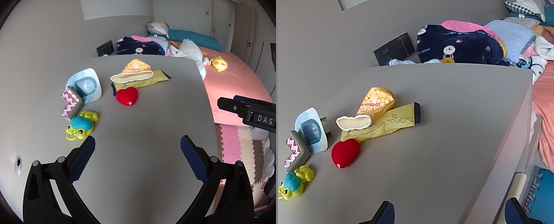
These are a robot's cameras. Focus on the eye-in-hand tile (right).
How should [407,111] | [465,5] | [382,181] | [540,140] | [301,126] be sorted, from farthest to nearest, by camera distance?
[465,5] → [540,140] → [301,126] → [407,111] → [382,181]

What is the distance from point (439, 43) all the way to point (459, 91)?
0.372m

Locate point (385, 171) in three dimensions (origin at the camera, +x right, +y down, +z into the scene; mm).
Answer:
(-39, 71, 226)

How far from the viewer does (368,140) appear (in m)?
0.289

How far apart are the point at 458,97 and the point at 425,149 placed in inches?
4.26

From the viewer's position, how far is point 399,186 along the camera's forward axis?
201mm

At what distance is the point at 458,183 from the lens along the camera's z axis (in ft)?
0.583

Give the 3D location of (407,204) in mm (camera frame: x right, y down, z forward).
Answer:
(-11, 92, 179)

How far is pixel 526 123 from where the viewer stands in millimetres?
323

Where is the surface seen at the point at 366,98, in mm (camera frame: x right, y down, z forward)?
(-81, -24, 314)

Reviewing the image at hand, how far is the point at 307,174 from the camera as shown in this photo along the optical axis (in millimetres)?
266

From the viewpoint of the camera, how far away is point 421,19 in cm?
75.4

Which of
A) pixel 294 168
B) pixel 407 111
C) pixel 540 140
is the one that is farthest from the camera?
pixel 540 140

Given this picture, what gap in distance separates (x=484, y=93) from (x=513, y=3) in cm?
156.2

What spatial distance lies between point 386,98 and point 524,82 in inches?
8.61

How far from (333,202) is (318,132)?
0.464ft

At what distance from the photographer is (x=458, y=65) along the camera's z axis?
389 millimetres

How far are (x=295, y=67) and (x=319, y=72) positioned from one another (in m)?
0.077

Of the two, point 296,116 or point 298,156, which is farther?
point 296,116

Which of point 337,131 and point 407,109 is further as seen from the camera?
point 337,131

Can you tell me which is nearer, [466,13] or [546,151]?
[546,151]

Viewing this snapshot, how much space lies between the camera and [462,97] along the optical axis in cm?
29.2

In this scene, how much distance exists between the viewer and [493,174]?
0.633 feet
